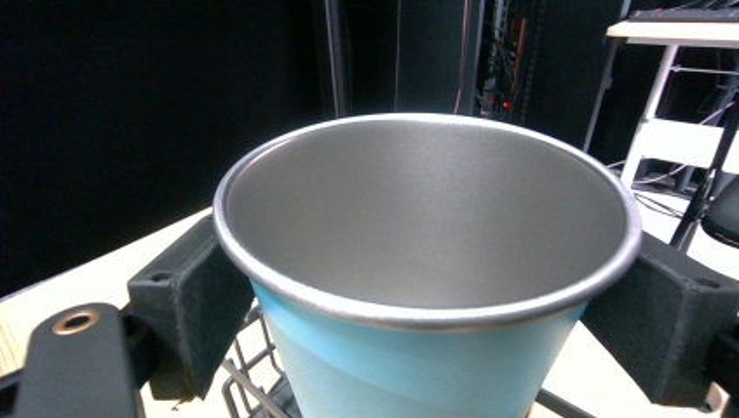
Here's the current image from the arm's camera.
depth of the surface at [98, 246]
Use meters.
1.114
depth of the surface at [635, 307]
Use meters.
0.072
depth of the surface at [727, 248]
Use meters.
1.346
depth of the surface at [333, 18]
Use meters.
1.326
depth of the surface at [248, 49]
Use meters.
1.258
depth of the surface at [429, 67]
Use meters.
1.381
